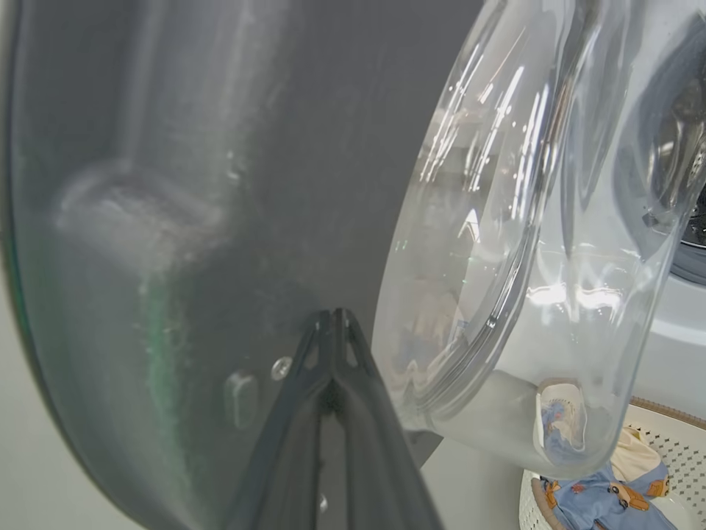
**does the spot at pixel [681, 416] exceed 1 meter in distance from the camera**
No

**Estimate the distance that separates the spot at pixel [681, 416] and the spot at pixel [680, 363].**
0.066 meters

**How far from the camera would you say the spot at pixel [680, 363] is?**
0.477 meters

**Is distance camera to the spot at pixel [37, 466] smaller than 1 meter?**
Yes

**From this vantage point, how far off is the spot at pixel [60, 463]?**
0.533 meters

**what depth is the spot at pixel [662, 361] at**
0.485 meters

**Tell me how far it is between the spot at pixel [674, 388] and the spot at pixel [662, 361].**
0.057 meters

